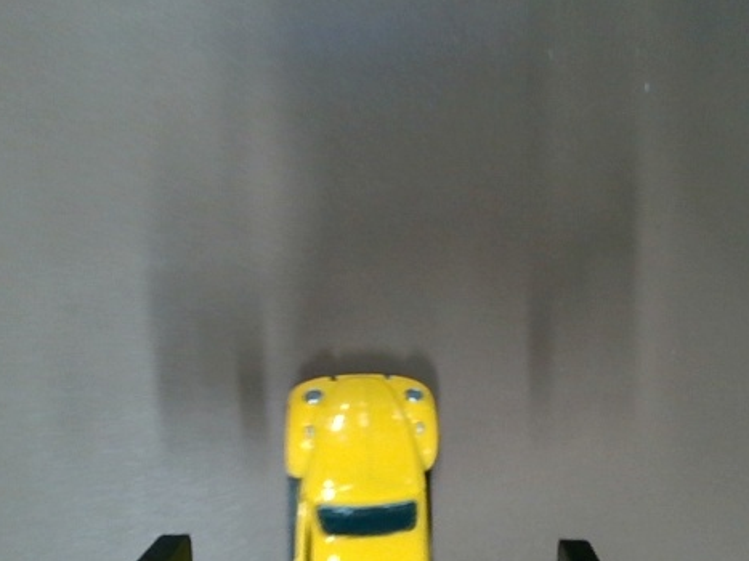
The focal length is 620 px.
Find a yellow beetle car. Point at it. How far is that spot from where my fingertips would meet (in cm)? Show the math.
Where the fingertips would meet: pixel (380, 552), depth ≈ 16.4 cm
Yellow beetle car: pixel (361, 431), depth ≈ 18.1 cm
Forward = object depth - fingertip depth = 18.1 - 16.4 = 1.7 cm
Right of the fingertips ≈ -0.6 cm
Down from the fingertips ≈ -2.9 cm
Straight-line distance = sqrt(forward^2 + right^2 + down^2) = sqrt(1.7^2 + (-0.6)^2 + (-2.9)^2) = 3.4 cm
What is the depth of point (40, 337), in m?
0.19
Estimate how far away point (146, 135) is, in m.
0.19
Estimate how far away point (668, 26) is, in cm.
21.1
